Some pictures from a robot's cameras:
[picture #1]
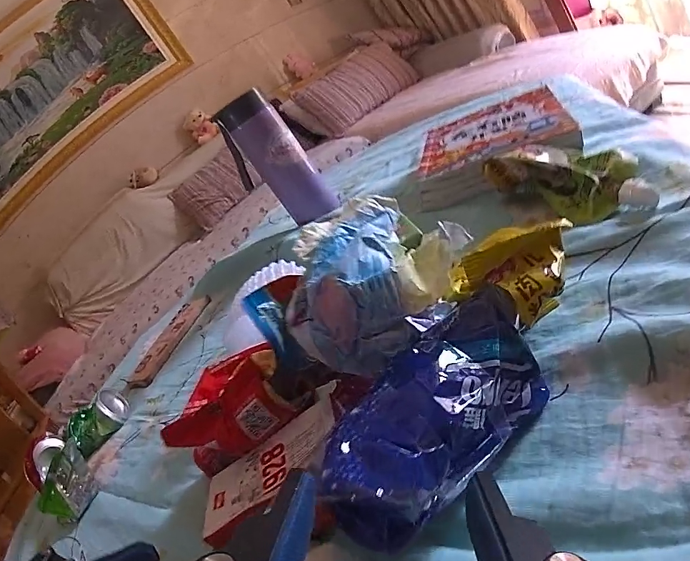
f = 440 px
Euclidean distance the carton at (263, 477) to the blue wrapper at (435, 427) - 9.9 cm
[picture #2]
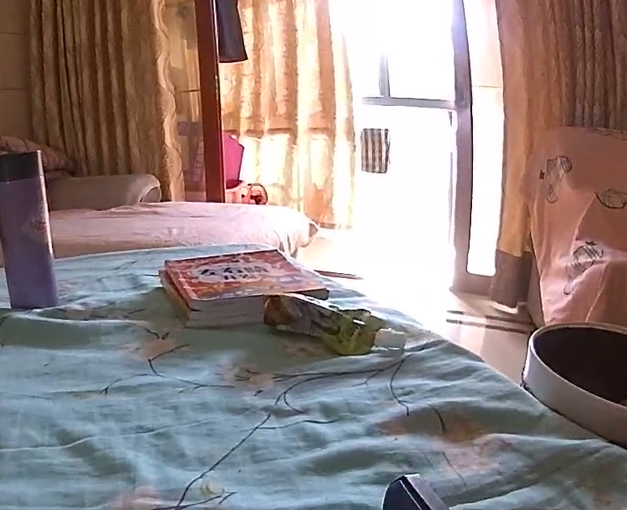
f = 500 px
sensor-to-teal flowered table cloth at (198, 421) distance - 32.7 cm
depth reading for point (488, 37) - 220.8 cm
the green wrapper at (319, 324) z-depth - 48.2 cm
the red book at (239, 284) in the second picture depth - 56.1 cm
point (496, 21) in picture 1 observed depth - 209.4 cm
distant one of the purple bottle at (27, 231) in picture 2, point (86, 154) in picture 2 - point (86, 154) in picture 2
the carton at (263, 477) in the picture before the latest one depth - 19.3 cm
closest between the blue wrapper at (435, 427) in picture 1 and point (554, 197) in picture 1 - the blue wrapper at (435, 427) in picture 1
